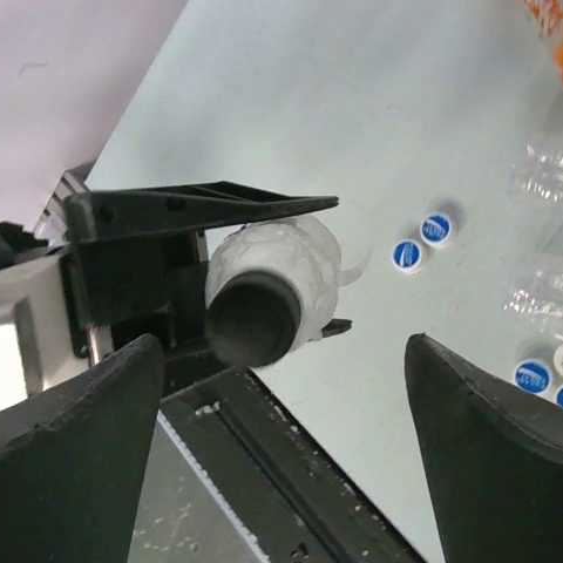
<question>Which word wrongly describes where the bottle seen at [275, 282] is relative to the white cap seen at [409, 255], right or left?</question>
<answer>right</answer>
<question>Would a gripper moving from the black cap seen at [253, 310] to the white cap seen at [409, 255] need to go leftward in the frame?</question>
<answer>no</answer>
